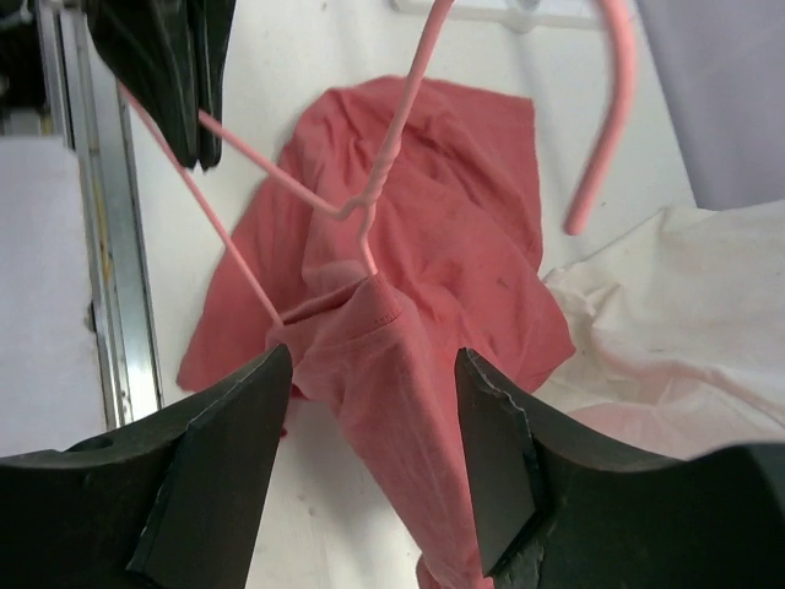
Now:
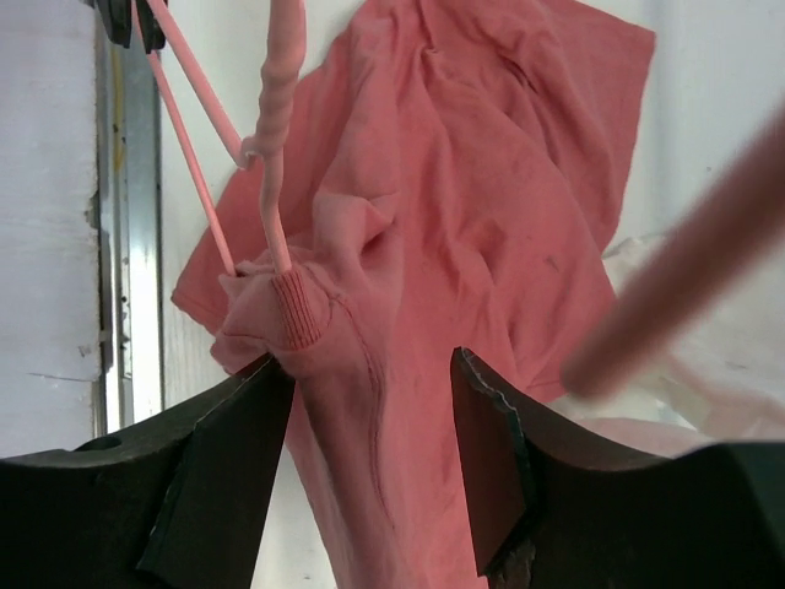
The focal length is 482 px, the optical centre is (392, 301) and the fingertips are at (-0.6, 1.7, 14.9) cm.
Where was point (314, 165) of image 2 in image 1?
[288, 250]
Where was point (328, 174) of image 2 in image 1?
[307, 253]
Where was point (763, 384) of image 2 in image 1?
[674, 356]
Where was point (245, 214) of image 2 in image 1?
[233, 298]
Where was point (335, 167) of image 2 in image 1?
[312, 246]
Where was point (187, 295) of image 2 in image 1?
[191, 375]
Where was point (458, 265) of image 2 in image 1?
[428, 301]
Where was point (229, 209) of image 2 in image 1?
[218, 297]
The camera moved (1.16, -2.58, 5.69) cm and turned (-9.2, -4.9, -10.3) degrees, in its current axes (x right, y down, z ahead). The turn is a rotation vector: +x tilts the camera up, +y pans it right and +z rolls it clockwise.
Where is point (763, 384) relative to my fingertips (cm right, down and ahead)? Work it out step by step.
Match in image 1: (674, 356)
Lens distortion: small
Without the rotation = (674, 356) rotated by (9.2, 4.9, 10.3) degrees = (719, 335)
Parallax in y = 335 - 384 = -49 px
Pixels from centre = 335 - 301 = 34 px
Depth = (focal length × move down - pixels from centre × move ahead) / parallax = (482 × (-2.58) - 34 × 5.69) / (-49) = (-1243.56 - 193.46) / (-49) = -1437.02 / (-49) = 29.3 cm
Right of the camera ≈ 22.9 cm
Down from the camera ≈ 5.1 cm
From the fingertips = (right, down, depth) - fingertips = (22.9, 5.1, 29.3) - (-0.6, 1.7, 14.9) = (23.5, 3.4, 14.4) cm
Between the fingers? no
